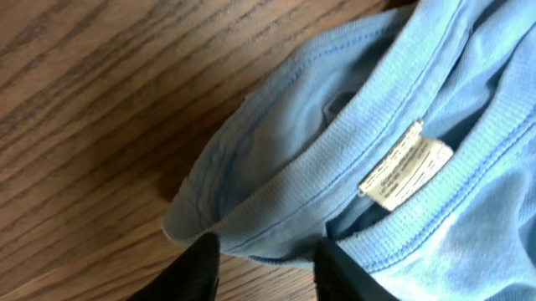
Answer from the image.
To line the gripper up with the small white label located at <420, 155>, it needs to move 52 millimetres right.
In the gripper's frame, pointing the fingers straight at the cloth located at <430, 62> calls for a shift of 56 millimetres right and 59 millimetres up.
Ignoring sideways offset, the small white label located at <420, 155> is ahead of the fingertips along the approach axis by 12 millimetres.
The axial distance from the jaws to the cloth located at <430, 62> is 25 millimetres.
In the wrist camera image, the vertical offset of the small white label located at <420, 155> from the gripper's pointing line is 30 millimetres up.
